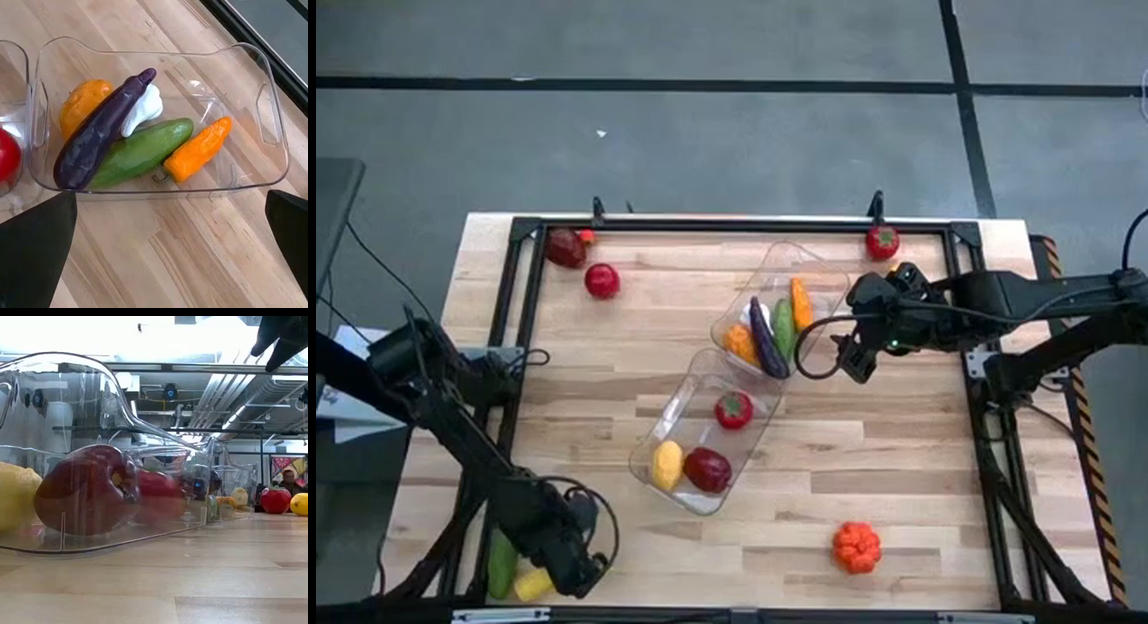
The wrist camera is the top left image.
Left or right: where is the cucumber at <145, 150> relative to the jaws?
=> left
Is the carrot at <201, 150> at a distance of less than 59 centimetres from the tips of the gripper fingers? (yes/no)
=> yes
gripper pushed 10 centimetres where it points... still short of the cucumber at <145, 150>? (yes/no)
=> yes
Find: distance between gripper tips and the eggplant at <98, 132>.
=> 20.0 centimetres
